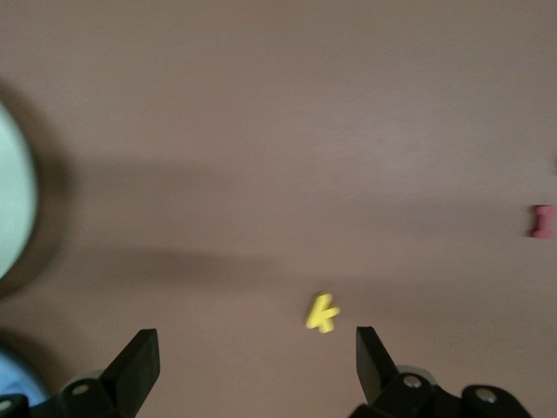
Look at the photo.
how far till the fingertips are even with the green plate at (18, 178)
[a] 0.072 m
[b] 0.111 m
b
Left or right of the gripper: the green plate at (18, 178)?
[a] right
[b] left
b
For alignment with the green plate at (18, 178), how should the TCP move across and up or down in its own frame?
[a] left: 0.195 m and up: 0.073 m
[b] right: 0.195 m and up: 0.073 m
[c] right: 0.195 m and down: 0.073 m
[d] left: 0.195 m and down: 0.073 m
a
